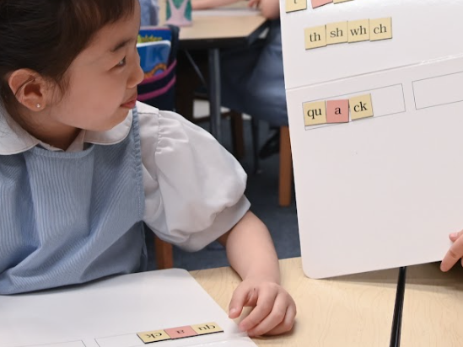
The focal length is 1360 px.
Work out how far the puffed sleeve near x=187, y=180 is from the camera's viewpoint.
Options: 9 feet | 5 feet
5 feet

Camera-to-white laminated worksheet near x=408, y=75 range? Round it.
5 feet

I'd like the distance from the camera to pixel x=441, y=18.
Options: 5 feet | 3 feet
5 feet

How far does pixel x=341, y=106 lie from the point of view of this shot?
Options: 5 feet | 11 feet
5 feet

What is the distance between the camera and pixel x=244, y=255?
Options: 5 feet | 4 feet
5 feet

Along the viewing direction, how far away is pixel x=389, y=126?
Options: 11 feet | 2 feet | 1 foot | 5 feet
5 feet

